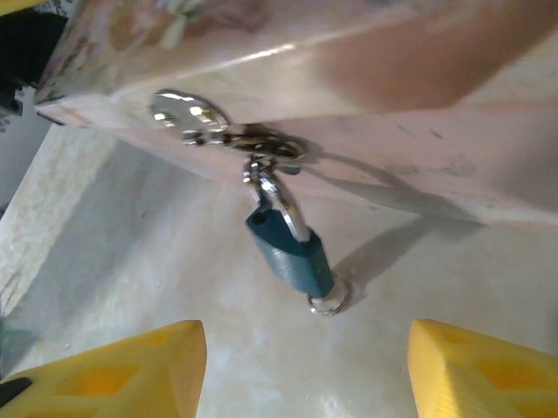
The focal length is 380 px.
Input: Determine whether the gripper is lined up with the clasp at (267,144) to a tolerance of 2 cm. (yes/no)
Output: no
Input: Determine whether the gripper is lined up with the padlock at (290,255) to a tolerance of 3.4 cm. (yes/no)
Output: yes
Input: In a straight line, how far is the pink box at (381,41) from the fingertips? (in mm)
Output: 75 mm
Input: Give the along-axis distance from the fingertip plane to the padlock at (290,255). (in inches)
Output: 0.6 in
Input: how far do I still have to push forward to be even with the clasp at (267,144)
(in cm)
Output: 1.3 cm
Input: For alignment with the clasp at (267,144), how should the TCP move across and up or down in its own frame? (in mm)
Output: 9 mm left, 46 mm up
